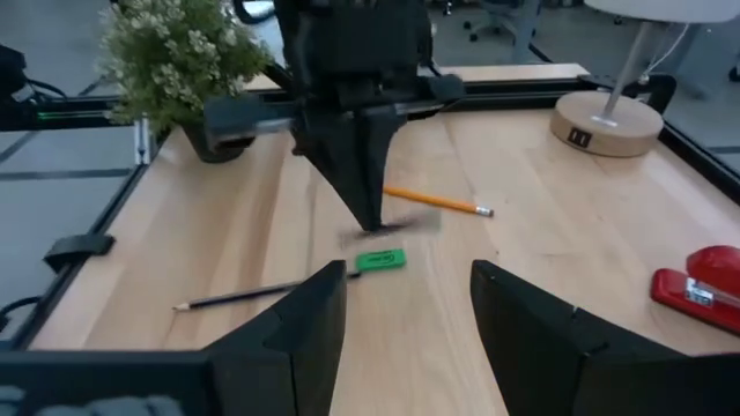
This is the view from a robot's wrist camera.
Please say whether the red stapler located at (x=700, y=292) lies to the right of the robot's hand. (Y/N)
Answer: Y.
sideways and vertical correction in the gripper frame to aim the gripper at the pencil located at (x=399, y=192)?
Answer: In the gripper's own frame, pointing the fingers straight at the pencil located at (x=399, y=192) calls for a shift of 0.021 m to the right and 0.085 m down.
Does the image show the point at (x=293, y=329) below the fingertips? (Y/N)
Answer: Y.
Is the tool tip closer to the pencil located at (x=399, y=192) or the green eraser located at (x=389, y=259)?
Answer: The green eraser — that one's closer.
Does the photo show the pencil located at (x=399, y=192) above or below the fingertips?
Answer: In the photo, the pencil located at (x=399, y=192) is above the fingertips.
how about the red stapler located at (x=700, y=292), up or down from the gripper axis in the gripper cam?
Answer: Shift down.
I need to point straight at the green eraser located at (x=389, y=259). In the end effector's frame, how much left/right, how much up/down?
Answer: Move 0.005 m to the right and 0.123 m down.
